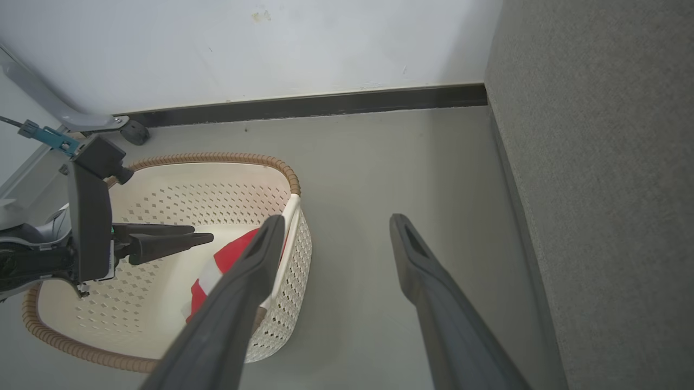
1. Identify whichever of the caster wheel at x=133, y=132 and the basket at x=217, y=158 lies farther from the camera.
The caster wheel
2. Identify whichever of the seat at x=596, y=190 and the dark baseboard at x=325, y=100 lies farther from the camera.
The dark baseboard
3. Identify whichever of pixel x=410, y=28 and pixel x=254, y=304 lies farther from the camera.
Pixel x=410, y=28
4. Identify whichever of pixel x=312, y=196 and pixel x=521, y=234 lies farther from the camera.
Pixel x=312, y=196
